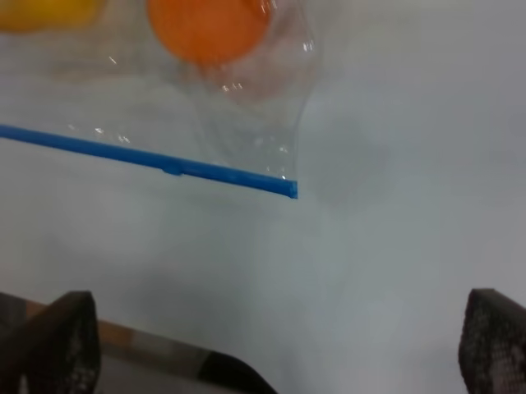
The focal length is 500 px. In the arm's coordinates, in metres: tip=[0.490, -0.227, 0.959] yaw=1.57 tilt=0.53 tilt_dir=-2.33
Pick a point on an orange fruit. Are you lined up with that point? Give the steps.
Orange fruit: at (209, 28)
Spot straight below the gripper: (390, 232)
Error right in the picture: about -0.113 m
Error up in the picture: about 0.132 m
Picture right, in the arm's axes = (cos(yaw), sin(yaw)) = (cos(1.57), sin(1.57)) = (0.001, 1.000)
Picture up, in the arm's axes = (-sin(yaw), cos(yaw)) = (-1.000, 0.001)
Move = error right * picture right + error up * picture up = -0.113 * (0.001, 1.000) + 0.132 * (-1.000, 0.001) = (-0.132, -0.113) m
Goal = tip + move = (0.490, -0.227) + (-0.132, -0.113) = (0.358, -0.340) m
Distance to move = sqrt((-0.132)^2 + (-0.113)^2) = 0.174 m
Lined up (within 0.02 m)? 0.174 >= 0.02, so no
